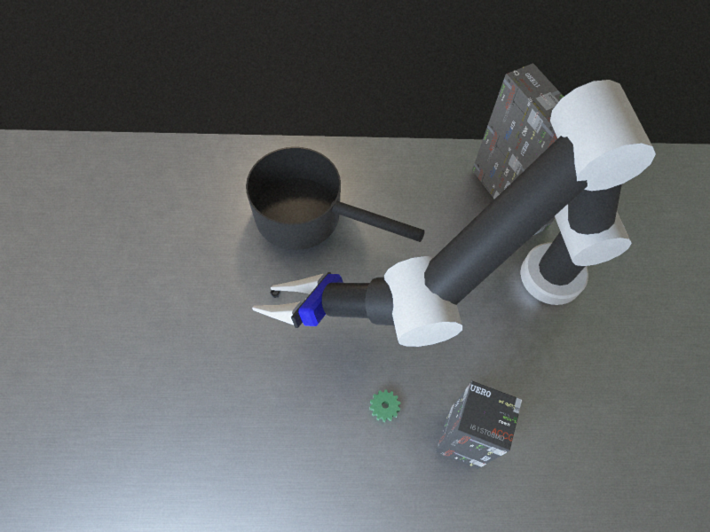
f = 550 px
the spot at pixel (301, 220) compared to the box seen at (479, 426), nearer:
the box seen at (479, 426)
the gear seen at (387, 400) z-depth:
35 inches
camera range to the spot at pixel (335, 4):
89 inches
